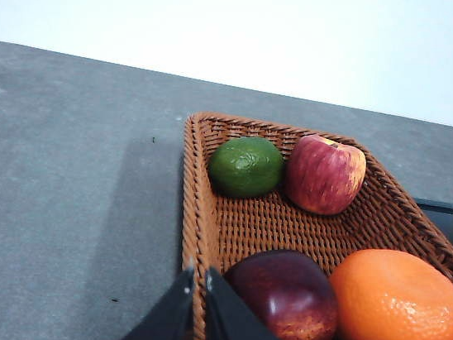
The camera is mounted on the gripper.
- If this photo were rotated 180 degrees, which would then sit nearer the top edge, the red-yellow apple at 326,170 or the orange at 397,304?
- the orange
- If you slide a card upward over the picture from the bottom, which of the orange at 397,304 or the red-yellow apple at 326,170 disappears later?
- the red-yellow apple
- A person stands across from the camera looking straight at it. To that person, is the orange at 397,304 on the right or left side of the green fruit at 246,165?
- left
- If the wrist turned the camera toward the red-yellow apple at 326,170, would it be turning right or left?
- right
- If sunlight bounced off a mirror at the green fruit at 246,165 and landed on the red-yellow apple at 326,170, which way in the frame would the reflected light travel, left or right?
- right
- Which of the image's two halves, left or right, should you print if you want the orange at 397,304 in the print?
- right
